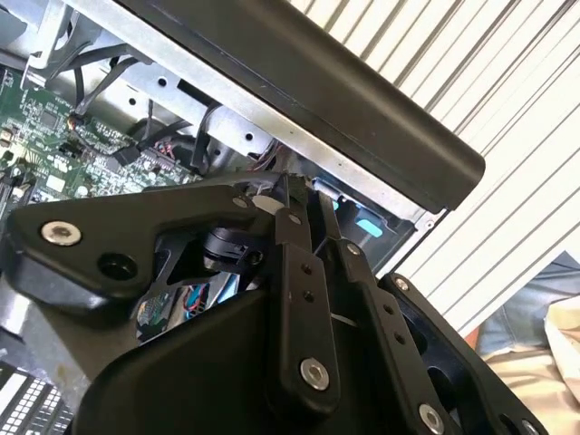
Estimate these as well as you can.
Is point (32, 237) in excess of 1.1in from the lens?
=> Yep.
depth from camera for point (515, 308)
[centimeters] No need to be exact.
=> Roughly 69cm.
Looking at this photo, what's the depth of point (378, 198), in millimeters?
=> Roughly 183mm.
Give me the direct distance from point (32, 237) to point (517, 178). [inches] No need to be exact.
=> Roughly 16in.
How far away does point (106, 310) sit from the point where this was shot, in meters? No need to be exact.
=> Roughly 0.06m.
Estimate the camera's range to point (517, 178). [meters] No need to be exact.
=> Roughly 0.37m.
